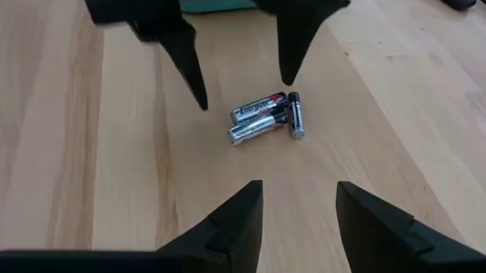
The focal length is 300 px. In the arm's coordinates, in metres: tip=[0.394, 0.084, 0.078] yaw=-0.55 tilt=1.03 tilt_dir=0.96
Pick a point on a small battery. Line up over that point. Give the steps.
Small battery: at (263, 106)
Going straight down, the gripper lands at: (276, 261)
Offset right in the image ≈ -0.012 m
Offset up in the image ≈ 0.115 m
Image right, in the arm's axes = (cos(yaw), sin(yaw)) = (cos(-0.55), sin(-0.55)) = (0.853, -0.523)
Image up, in the arm's axes = (-sin(yaw), cos(yaw)) = (0.523, 0.853)
Move = offset right * image right + offset up * image up = -0.012 * (0.853, -0.523) + 0.115 * (0.523, 0.853) = (0.050, 0.104) m
Target = tip + move = (0.394, 0.084) + (0.050, 0.104) = (0.444, 0.188) m
Length of the move = sqrt(0.050^2 + 0.104^2) = 0.115 m
Lined up to begin with (within 0.02 m)? 0.115 >= 0.02, so no
